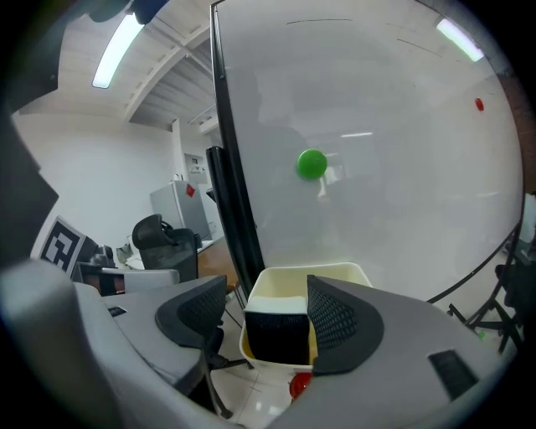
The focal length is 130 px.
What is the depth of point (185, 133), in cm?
226.8
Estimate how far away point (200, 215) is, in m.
1.988
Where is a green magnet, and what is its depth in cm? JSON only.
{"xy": [311, 163], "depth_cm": 12.4}
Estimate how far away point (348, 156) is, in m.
0.121
